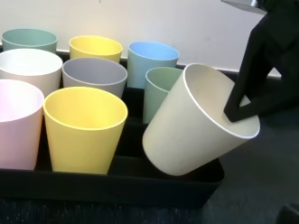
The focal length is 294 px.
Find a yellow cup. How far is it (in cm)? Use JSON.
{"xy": [84, 130], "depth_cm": 23.3}
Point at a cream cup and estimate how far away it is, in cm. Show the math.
Location: (193, 125)
Edge pixels: (170, 90), (216, 157)
Apparent size = sqrt((216 - 170)^2 + (157 - 90)^2) = 81 px
True size ≈ 6.6 cm
Distance = focal length * true size / apparent size = 294 * 6.6 / 81 = 24.0 cm
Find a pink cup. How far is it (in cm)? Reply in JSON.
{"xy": [0, 126], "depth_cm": 22.8}
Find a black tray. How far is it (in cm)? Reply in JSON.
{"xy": [79, 185], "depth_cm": 26.4}
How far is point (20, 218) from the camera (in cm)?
25.8
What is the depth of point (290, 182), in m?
0.351
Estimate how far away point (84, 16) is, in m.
0.440
